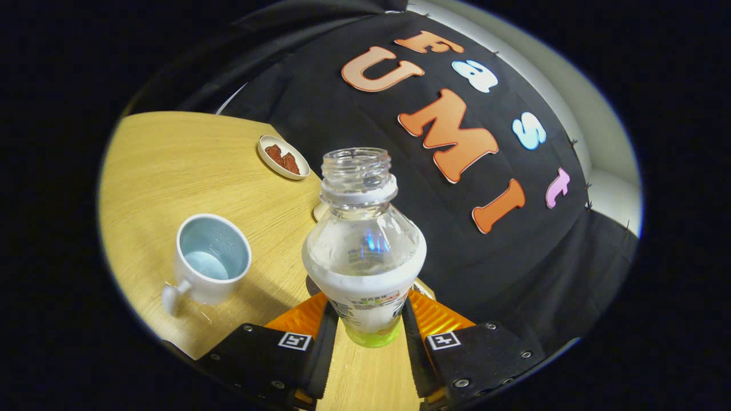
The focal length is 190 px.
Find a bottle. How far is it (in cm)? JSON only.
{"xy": [364, 247], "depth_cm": 7.8}
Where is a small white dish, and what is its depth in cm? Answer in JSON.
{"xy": [267, 140], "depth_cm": 51.5}
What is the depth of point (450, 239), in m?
0.72
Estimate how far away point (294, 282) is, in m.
0.29
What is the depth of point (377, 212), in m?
0.08
